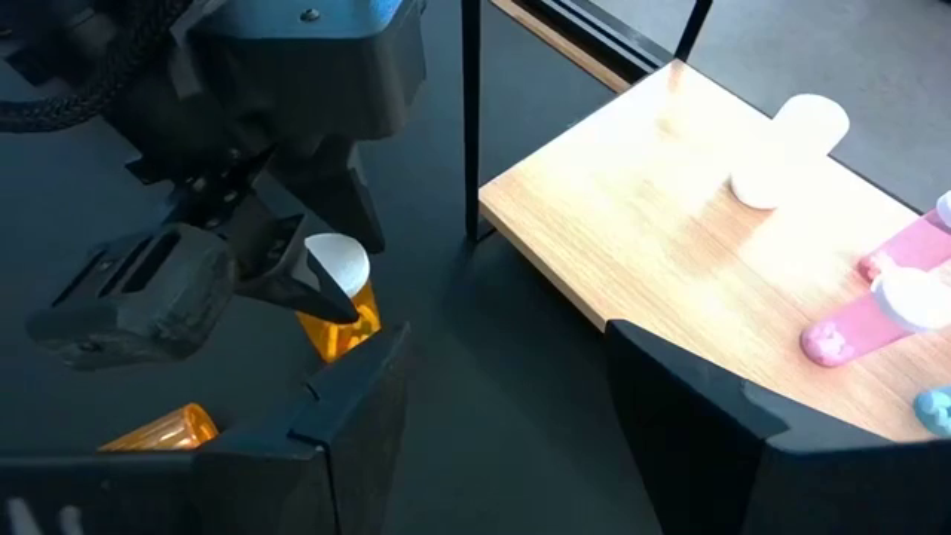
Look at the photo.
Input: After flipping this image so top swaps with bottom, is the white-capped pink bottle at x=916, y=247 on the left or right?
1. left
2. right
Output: 2
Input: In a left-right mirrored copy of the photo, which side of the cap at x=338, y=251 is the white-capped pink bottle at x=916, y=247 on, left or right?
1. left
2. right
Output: 1
